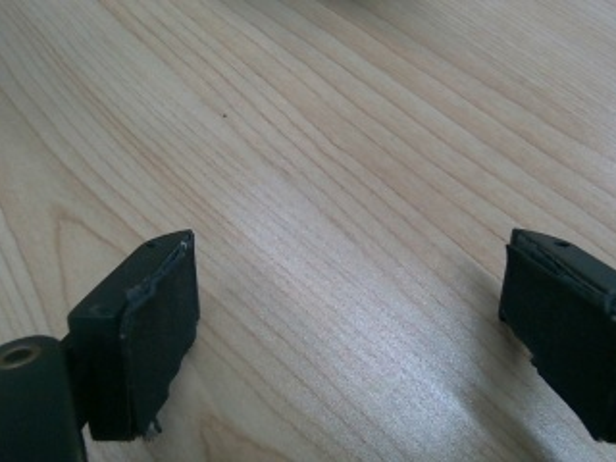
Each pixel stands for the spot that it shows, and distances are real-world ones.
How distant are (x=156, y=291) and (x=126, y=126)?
8.6 cm

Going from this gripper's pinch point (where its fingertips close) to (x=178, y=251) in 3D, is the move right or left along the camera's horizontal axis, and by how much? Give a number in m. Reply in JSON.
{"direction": "left", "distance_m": 0.034}

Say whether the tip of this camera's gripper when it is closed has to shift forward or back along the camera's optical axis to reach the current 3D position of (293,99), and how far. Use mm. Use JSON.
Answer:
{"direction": "forward", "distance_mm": 27}

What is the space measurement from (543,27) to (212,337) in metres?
0.161

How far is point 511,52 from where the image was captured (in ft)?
0.487

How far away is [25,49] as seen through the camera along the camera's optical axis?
0.509 feet

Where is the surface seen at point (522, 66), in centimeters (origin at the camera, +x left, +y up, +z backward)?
(-7.5, 5.8, -14.5)

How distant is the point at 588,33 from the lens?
0.503ft

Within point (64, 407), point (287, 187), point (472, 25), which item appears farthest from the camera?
point (472, 25)

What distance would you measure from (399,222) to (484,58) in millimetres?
77

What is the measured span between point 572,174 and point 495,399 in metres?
0.072

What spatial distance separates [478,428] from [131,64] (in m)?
0.155

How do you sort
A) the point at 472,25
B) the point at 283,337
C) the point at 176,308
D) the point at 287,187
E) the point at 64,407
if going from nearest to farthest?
the point at 64,407, the point at 176,308, the point at 283,337, the point at 287,187, the point at 472,25

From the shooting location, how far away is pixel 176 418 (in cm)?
9.2

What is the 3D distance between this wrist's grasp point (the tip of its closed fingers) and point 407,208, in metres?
0.024

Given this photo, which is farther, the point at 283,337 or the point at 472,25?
the point at 472,25

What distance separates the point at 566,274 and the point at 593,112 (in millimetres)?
91

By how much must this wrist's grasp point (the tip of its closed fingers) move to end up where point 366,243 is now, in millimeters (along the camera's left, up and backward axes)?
(-6, 5, 0)

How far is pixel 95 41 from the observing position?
0.156 metres

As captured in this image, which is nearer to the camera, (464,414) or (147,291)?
(147,291)

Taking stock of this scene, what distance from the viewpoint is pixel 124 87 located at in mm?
144

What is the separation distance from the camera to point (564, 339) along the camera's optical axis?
7.1cm

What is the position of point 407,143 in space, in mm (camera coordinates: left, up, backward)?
(-31, 27, -129)

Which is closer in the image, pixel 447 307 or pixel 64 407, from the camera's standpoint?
pixel 64 407

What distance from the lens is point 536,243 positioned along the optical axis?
0.263 ft

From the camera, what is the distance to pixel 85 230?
4.57 inches

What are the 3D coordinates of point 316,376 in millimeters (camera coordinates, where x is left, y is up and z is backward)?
(-2, -33, -96)
